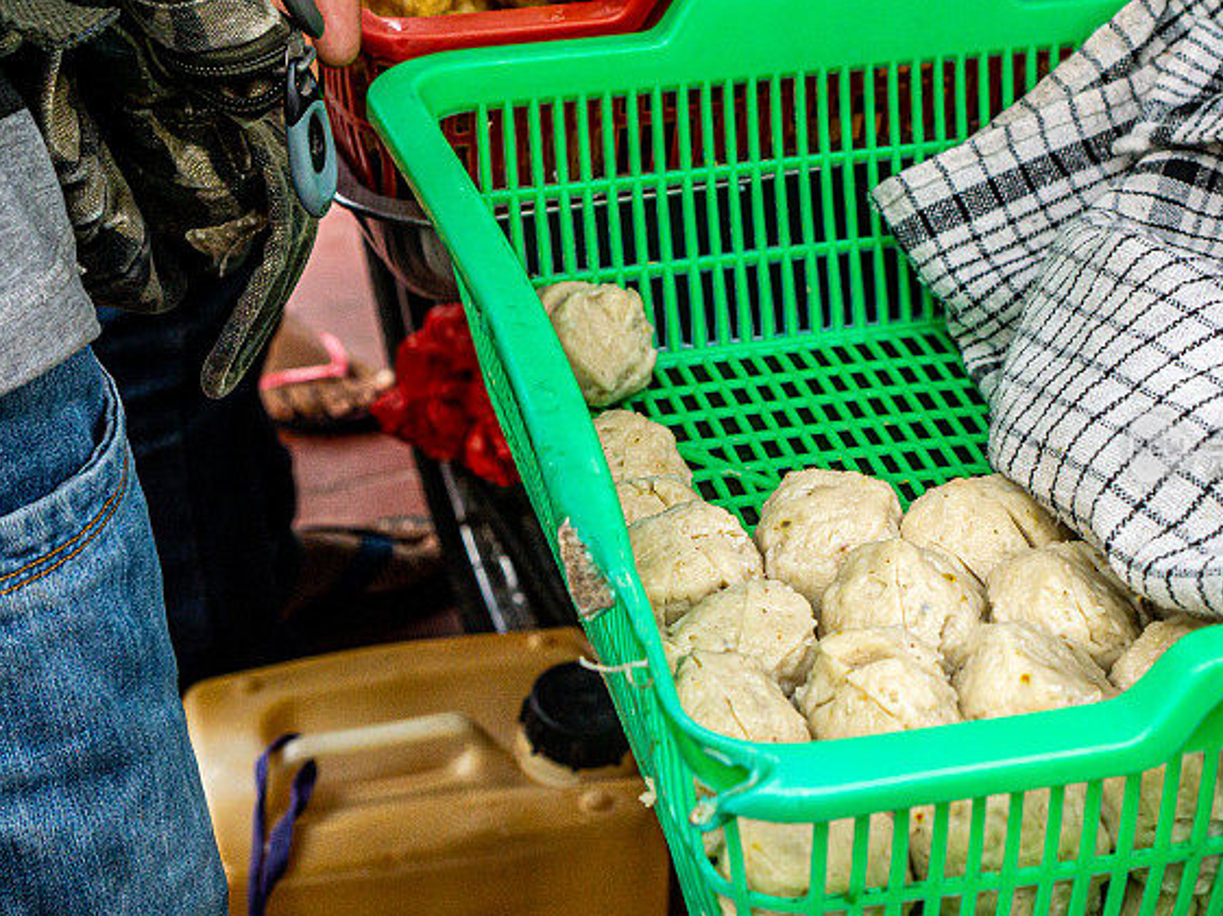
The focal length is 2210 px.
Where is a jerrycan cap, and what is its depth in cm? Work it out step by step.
Pixel: (572, 718)
Endpoints: (539, 675), (609, 766)
Span in the image = √((609 − 539)² + (766 − 675)²) = 115 px
Real span ≈ 5.5 cm
Distance from the camera = focal length × real span / span in the image = 2210 × 5.5 / 115 = 105.7 cm
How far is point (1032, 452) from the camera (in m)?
0.920
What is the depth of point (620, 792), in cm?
105.1
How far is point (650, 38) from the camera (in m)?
1.009
